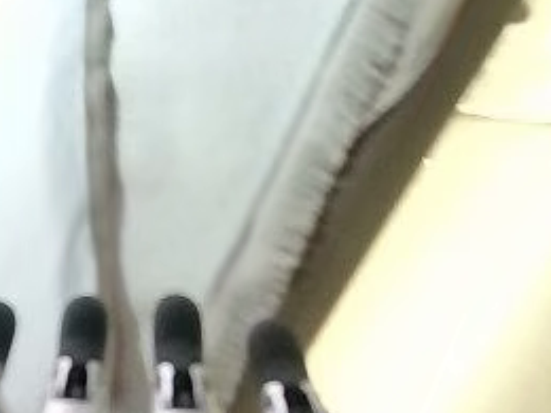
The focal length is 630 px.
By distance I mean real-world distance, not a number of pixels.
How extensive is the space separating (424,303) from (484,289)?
6.0 centimetres

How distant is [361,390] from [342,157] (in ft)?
1.03

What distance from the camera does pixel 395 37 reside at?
1.958 ft

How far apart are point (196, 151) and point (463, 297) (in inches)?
13.76

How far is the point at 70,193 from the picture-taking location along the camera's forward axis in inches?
21.60

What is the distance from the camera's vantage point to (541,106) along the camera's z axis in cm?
79.3

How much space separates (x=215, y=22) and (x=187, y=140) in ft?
0.36

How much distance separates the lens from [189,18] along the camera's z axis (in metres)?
0.61

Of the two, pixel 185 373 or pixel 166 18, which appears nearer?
pixel 185 373

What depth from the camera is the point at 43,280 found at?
1.781ft

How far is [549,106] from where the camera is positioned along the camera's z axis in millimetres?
788

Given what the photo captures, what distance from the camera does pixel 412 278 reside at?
2.654 feet

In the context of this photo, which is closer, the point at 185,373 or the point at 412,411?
the point at 185,373

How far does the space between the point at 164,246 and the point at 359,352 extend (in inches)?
12.52

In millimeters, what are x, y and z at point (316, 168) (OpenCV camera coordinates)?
(33, -32, 591)

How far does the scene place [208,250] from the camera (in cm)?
59.2

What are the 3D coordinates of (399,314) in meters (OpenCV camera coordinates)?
(0.137, 0.128, 0.797)

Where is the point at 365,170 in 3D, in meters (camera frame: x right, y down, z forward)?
(0.075, -0.030, 0.614)

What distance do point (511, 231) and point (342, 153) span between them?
26.9cm

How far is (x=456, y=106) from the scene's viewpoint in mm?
646

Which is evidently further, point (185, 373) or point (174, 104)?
point (174, 104)
